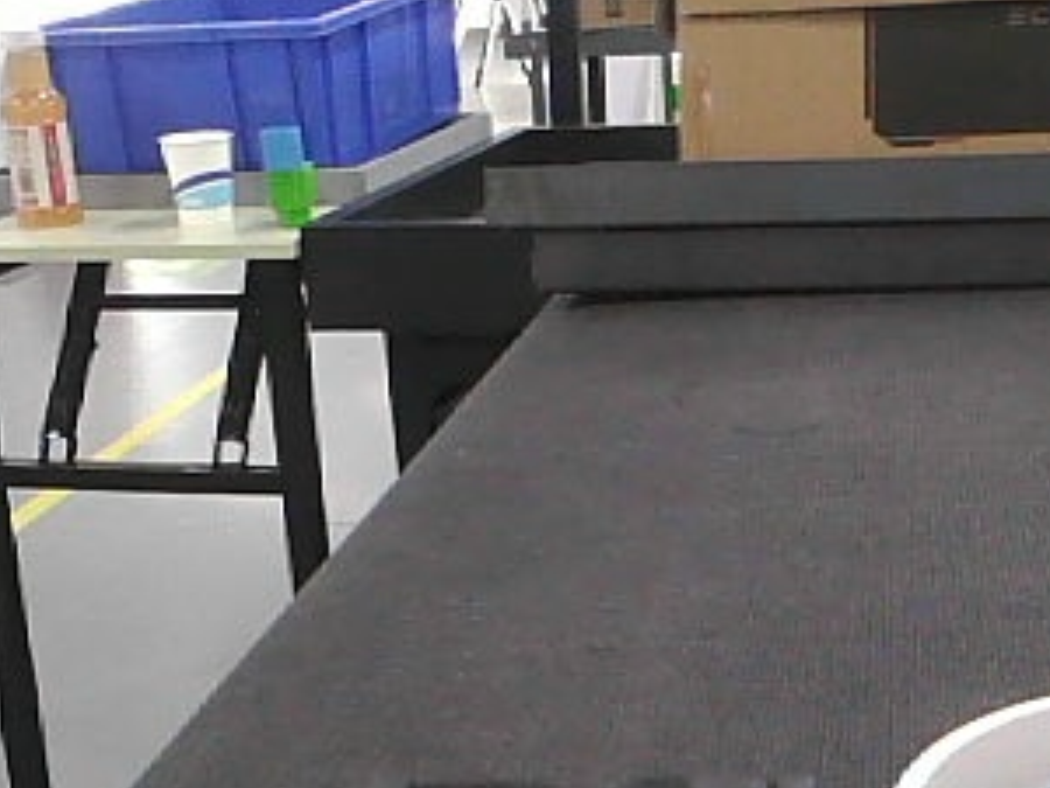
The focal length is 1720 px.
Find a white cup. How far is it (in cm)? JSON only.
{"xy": [197, 155], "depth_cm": 185.7}
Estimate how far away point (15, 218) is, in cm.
190.4
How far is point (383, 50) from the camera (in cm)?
210.2
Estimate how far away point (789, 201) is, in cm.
108.5
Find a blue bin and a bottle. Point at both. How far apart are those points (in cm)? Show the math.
Blue bin: at (337, 57), depth ~ 196.4 cm
Bottle: at (43, 166), depth ~ 182.3 cm
Offset across the image ~ 32.4 cm
Depth offset = 196.4 - 182.3 = 14.1 cm
Distance = sqrt(offset across the image**2 + depth offset**2) = sqrt(32.4**2 + 14.1**2) = 35.3 cm
